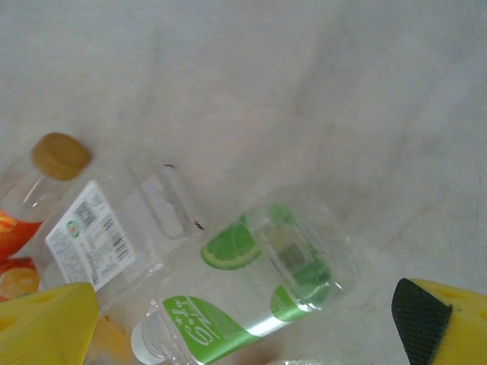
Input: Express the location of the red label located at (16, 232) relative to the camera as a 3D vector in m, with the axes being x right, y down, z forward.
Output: (-0.206, 0.045, 0.273)
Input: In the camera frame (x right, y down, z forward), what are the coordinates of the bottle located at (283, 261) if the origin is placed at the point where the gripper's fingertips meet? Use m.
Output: (0.018, 0.000, 0.040)
